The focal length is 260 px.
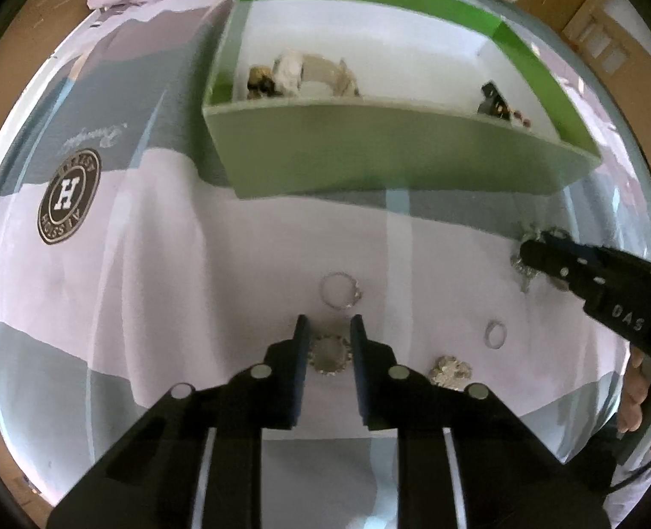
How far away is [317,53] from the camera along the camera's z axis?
171 millimetres

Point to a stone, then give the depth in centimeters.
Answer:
(339, 290), 13.4 centimeters

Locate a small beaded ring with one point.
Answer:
[329,356]

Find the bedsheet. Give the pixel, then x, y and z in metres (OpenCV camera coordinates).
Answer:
(166, 284), at (-0.075, 0.010, 0.107)

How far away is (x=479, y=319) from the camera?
0.459 feet

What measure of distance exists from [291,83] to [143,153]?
0.091m

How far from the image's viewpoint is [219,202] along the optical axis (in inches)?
5.35

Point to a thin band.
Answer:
(495, 335)

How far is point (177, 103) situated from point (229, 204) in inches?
3.07

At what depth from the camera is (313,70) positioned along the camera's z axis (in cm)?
14.3

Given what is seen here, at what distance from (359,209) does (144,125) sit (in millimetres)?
171

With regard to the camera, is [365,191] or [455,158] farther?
[365,191]

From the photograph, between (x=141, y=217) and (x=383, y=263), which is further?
(x=383, y=263)

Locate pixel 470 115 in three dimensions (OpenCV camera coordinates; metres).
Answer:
(0.059, -0.060, 0.082)

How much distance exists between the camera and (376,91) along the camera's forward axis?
0.549 ft

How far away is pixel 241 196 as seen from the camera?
135 millimetres

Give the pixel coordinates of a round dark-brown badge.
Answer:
(69, 196)

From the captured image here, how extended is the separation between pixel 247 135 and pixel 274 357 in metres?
0.082

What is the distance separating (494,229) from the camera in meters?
0.155

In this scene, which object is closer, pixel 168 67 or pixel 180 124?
pixel 180 124

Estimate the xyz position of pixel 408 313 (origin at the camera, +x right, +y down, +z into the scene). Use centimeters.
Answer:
(4.5, 2.7, 13.6)

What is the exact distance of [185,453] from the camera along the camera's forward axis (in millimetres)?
48
